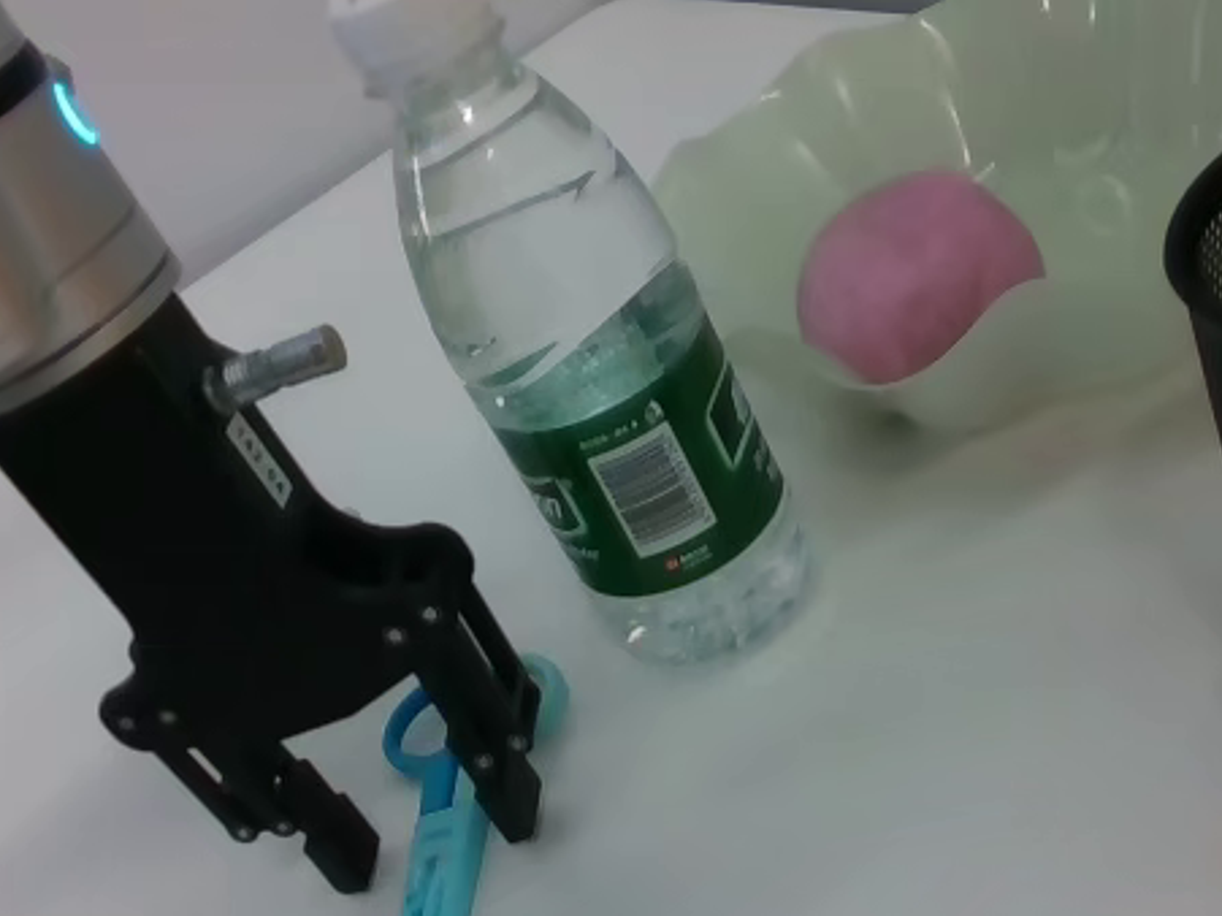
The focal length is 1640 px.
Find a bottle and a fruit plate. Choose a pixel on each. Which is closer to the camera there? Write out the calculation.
Bottle: pixel (559, 294), depth: about 35.8 cm
Fruit plate: pixel (1082, 107), depth: about 52.3 cm
Depths: 35.8 < 52.3
Closer: bottle
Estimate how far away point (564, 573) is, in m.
0.48
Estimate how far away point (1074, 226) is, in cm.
50.4
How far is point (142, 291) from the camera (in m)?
0.29
